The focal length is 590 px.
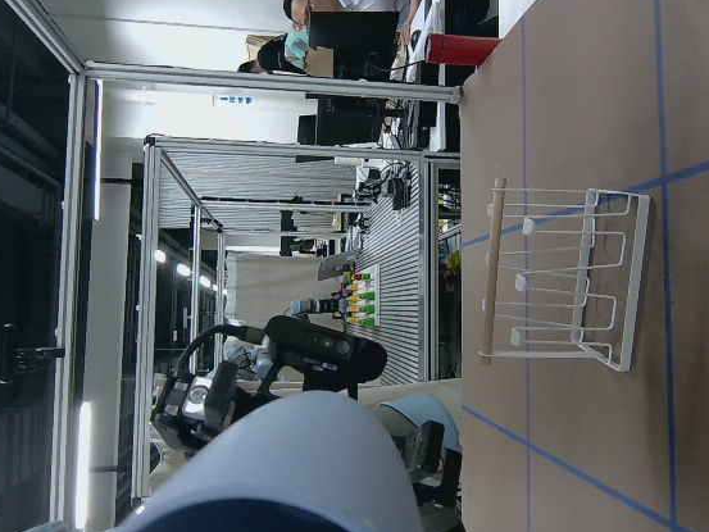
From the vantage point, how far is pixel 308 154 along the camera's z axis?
2118 millimetres

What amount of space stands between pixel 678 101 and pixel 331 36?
165.6 cm

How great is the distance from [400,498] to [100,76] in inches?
56.12

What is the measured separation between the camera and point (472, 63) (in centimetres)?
134.4

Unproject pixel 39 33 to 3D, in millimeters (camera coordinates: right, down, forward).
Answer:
(-636, -469, 1204)

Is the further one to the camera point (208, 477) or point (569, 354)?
point (569, 354)

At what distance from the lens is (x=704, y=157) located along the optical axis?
0.618 m

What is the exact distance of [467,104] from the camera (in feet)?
4.779

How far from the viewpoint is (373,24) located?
2092mm

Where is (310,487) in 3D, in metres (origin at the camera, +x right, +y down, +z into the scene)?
(-0.009, 0.048, 0.128)

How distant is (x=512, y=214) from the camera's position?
45.51 inches

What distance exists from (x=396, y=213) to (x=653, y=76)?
69.25 inches

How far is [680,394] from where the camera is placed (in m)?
0.657

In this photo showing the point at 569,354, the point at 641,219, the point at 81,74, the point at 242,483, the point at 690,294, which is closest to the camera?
the point at 242,483

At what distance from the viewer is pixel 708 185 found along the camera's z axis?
24.08 inches

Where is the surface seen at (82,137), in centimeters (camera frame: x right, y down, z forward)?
(-60.6, -28.7, 133.4)

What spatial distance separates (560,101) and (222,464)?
37.27 inches

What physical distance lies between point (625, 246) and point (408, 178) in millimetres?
1520

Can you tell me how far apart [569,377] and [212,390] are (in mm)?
775

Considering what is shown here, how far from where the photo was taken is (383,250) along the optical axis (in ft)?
8.924

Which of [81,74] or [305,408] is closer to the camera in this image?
[305,408]

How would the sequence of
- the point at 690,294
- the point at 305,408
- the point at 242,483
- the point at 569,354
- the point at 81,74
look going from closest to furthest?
the point at 242,483, the point at 305,408, the point at 690,294, the point at 569,354, the point at 81,74

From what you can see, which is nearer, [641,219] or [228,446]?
[228,446]
